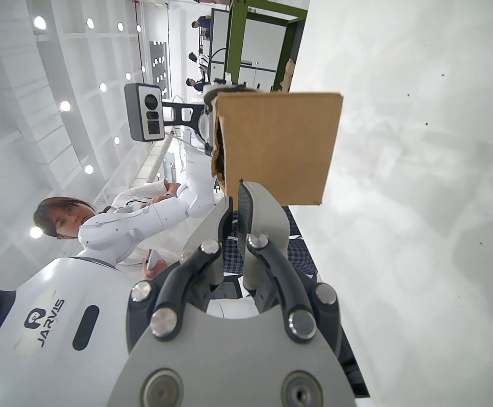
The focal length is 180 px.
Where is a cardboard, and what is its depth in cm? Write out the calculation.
Position in the image: (278, 140)
Edges: (214, 150), (332, 151)
Span in the image = sqrt((332 - 214)^2 + (151 - 150)^2) = 118 px
Actual span: about 8.6 cm
Depth = focal length * actual span / span in the image = 180 * 8.6 / 118 = 13.1 cm
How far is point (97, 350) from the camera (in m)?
0.276
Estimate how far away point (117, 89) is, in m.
4.758
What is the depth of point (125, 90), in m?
0.212
